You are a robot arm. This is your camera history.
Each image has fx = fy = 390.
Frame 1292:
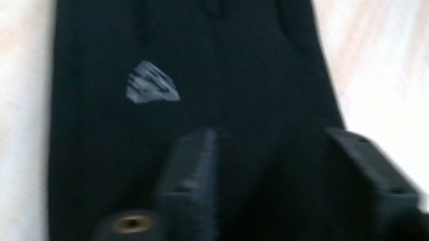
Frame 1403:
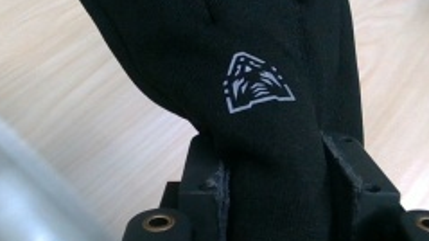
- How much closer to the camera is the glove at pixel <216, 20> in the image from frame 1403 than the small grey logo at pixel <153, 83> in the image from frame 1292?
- 5.2 cm
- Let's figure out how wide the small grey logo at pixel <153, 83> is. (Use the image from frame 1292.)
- about 1.6 cm
